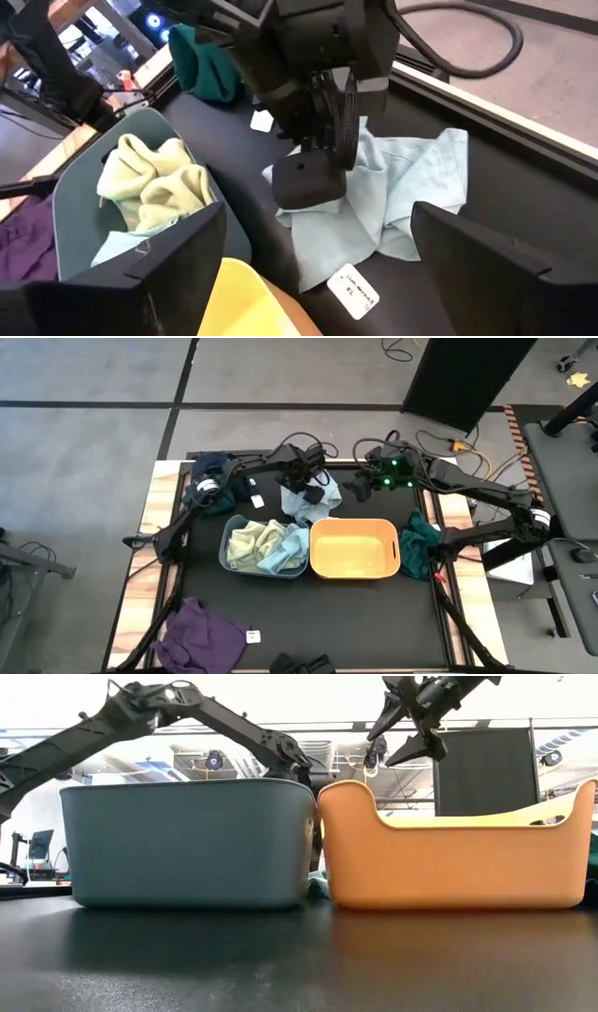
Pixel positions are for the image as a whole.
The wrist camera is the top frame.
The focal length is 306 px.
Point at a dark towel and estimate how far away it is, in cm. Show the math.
Position in the image: (210, 61)
Edge pixels: (168, 43), (237, 95)
Span in the image = sqrt((237 - 168)**2 + (95 - 43)**2) = 86 px
True span ~ 15.3 cm
Distance from the camera = focal length * true span / span in the image = 306 * 15.3 / 86 = 54.4 cm
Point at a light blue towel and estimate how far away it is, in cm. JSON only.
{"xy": [397, 182], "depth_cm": 34.7}
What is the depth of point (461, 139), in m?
0.327
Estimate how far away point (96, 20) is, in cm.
199.4
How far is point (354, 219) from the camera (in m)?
0.354
